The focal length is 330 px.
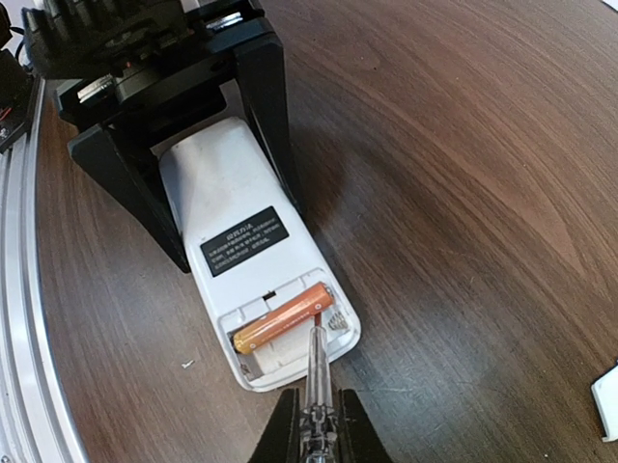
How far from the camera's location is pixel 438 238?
0.146 m

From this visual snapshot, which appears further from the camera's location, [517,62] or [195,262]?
[517,62]

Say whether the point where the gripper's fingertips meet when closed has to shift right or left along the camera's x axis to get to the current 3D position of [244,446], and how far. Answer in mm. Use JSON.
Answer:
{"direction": "left", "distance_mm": 31}

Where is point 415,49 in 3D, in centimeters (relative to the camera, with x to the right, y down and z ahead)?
(7.5, -13.3, 20.9)

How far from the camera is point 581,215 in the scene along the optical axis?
0.462 feet

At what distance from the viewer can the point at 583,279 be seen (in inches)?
4.98

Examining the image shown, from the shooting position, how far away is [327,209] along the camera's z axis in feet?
0.521

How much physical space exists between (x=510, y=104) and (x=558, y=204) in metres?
0.076

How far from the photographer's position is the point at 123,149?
4.62 inches

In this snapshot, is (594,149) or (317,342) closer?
(317,342)

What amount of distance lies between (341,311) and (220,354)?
0.058 metres

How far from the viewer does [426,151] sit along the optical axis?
168mm

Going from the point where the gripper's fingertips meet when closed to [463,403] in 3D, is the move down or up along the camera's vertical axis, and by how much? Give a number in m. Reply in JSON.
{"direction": "down", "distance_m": 0.018}

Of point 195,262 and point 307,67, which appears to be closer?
point 195,262

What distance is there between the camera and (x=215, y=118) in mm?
197

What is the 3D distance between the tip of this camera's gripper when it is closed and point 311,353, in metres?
0.020

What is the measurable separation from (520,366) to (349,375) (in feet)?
0.253

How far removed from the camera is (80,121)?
114mm

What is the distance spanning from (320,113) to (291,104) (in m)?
0.021

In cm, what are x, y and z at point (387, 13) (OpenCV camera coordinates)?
(6.4, -18.6, 23.5)

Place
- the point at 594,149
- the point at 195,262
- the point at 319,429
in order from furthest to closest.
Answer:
the point at 594,149 > the point at 195,262 > the point at 319,429

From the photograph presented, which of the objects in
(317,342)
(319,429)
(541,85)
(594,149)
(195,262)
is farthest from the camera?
(541,85)

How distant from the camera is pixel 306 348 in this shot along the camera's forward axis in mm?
124

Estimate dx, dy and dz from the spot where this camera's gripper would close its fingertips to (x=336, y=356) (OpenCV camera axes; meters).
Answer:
(0.007, -0.005, 0.030)

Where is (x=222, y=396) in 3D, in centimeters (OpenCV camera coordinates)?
(-3.9, 7.2, 12.6)

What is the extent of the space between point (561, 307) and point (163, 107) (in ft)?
0.710

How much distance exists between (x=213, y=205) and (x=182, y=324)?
0.189ft
